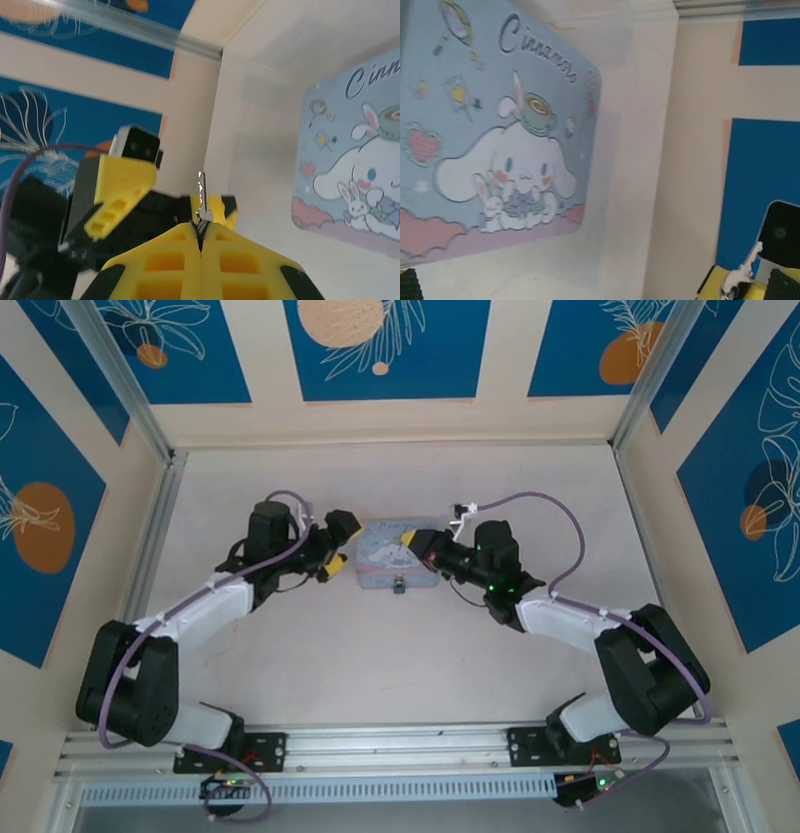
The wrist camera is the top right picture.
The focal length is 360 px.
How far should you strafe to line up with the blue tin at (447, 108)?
Left: 6.1 centimeters
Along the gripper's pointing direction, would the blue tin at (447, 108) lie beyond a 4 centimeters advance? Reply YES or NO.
YES
